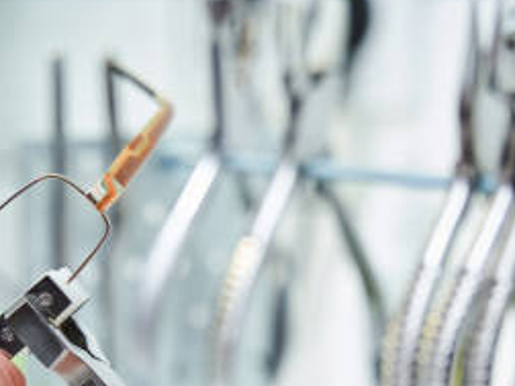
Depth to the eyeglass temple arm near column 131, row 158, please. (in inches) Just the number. 22.0
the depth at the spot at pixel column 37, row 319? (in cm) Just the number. 53.2
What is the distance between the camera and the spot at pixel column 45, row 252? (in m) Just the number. 0.701
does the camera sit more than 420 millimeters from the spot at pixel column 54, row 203 yep
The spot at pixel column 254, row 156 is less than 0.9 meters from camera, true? yep
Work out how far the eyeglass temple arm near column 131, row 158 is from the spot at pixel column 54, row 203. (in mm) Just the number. 141
